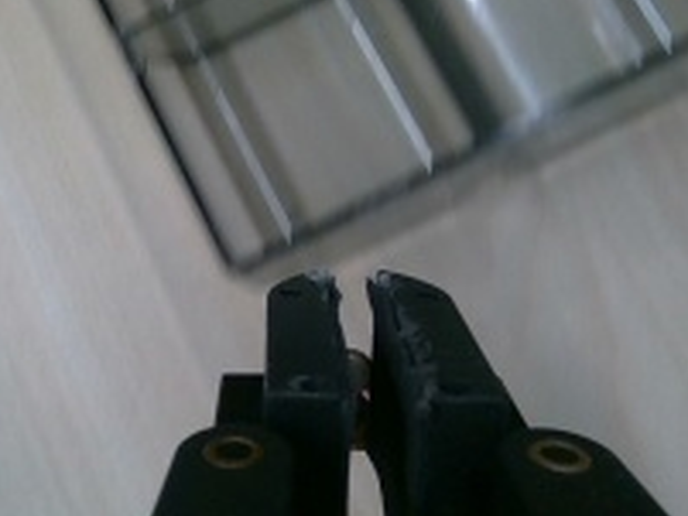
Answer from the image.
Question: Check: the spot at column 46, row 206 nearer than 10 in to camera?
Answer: Yes

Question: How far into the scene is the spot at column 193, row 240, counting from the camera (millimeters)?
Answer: Approx. 178 mm

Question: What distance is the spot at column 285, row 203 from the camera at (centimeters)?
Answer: Approx. 17.9 cm

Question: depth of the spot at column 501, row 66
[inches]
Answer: Approx. 7.3 in

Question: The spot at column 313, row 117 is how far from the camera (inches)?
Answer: Approx. 7.2 in

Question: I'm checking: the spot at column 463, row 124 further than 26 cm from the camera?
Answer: No

